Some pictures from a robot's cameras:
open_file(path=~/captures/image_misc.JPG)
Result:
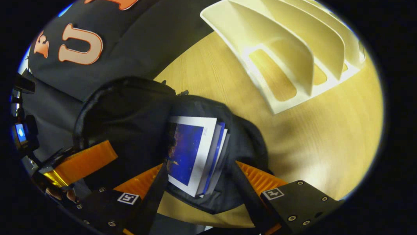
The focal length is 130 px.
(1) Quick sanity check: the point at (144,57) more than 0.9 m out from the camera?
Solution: No
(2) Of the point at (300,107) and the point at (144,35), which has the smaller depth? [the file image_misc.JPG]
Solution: Comparing the point at (300,107) and the point at (144,35), the smaller distance from the camera belongs to the point at (300,107).
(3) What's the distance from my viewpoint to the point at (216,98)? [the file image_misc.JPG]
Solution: Along the camera's viewing axis, the point at (216,98) is 0.299 m out.
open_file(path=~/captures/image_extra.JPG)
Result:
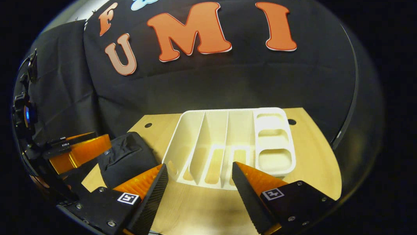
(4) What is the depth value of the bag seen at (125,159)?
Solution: The bag seen at (125,159) sits 0.372 m from the camera.
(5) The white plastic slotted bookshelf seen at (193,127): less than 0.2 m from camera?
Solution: No
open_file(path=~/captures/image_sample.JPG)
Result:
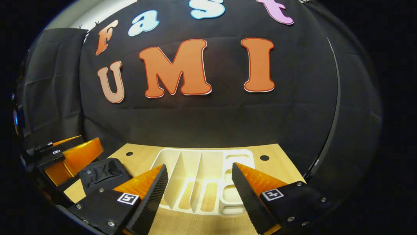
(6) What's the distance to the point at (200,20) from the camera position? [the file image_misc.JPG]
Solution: The distance from the camera to the point at (200,20) is 0.355 m.
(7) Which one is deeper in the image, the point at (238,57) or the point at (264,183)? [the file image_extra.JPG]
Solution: From the camera's viewpoint, the farther of the point at (264,183) and the point at (238,57) is the point at (238,57).
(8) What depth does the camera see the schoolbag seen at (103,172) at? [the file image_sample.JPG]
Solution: The camera is separated from the schoolbag seen at (103,172) by 0.331 m.
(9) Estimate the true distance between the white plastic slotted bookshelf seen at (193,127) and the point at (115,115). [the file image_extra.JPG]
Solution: The actual distance between the white plastic slotted bookshelf seen at (193,127) and the point at (115,115) is close to 0.676 m.
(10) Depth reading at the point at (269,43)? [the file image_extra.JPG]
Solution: The distance from the camera to the point at (269,43) is 0.346 m.
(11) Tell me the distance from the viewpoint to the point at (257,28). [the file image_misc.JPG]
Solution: In camera coordinates, the point at (257,28) has a depth of 0.207 m.
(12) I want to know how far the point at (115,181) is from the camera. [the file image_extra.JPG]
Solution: The distance between the camera and the point at (115,181) comes out to 0.298 m.
